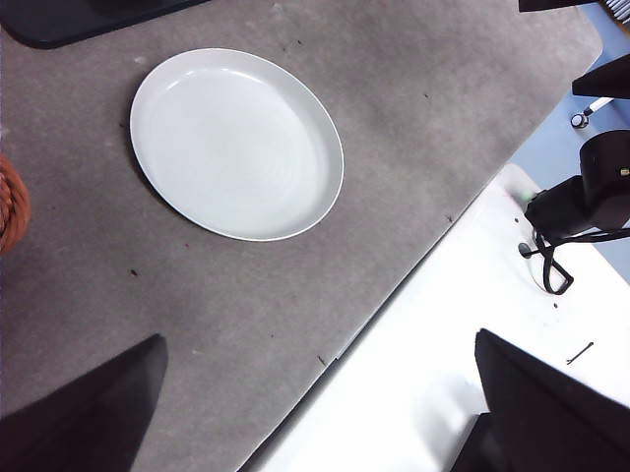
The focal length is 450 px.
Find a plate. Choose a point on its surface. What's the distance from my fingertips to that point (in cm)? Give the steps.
Where the fingertips would meet: at (326, 343), depth ≈ 12.3 cm
Plate: at (237, 145), depth ≈ 39.7 cm
Ahead = object depth − fingertip depth = 39.7 − 12.3 = 27.4 cm
Right of the fingertips ≈ -7.6 cm
Down from the fingertips ≈ -11.1 cm
Straight-line distance = √(ahead² + right² + down²) = √(27.4² + (-7.6)² + (-11.1)²) = 30.5 cm
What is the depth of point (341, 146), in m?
0.432
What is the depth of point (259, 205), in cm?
38.5
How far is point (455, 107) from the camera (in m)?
0.560
